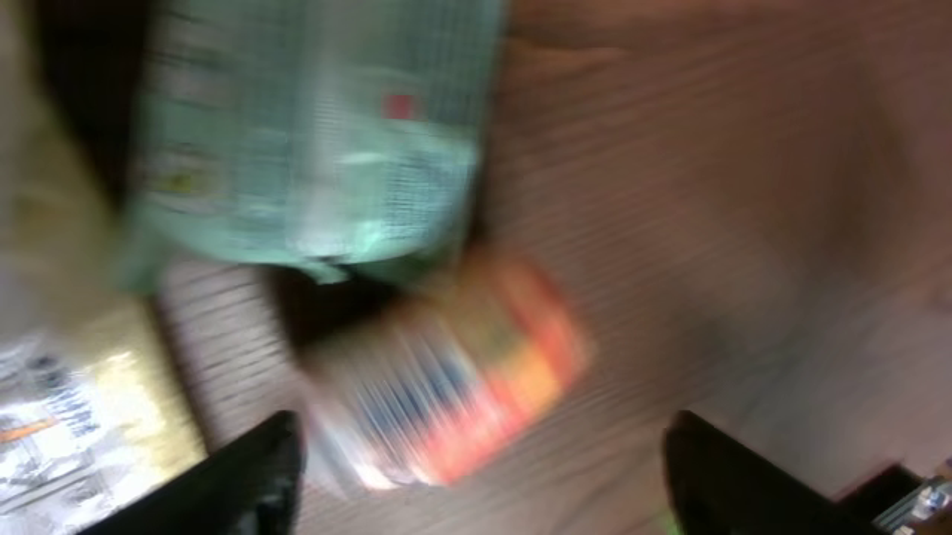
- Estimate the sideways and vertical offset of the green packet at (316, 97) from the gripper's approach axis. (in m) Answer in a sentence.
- Move the gripper 0.03 m to the left and 0.06 m up.
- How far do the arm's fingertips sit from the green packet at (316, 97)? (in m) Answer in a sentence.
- The green packet at (316, 97) lies roughly 0.07 m from the fingertips.
